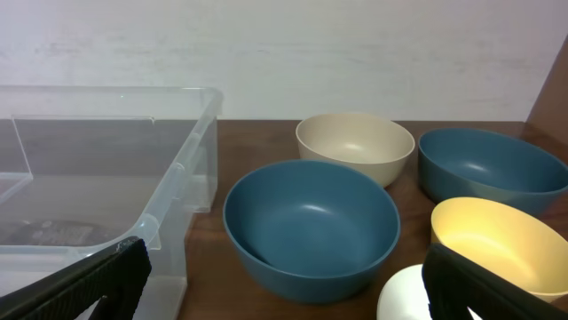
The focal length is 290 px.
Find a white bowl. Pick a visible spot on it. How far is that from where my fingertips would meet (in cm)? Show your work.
Where the fingertips would meet: pixel (280, 264), depth ≈ 9.5 cm
White bowl: pixel (358, 140), depth ≈ 48.6 cm
Forward = object depth - fingertip depth = 48.6 - 9.5 = 39.1 cm
Right of the fingertips ≈ 13.0 cm
Down from the fingertips ≈ -6.5 cm
Total distance = √(forward² + right² + down²) = √(39.1² + 13.0² + (-6.5)²) = 41.7 cm
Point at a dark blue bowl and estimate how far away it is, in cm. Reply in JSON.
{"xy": [477, 164], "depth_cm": 43.1}
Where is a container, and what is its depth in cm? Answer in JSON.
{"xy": [109, 174], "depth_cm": 40.9}
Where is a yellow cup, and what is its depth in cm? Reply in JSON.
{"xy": [482, 228], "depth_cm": 31.8}
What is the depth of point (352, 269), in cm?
29.1
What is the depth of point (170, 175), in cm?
20.2
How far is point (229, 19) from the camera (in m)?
0.49
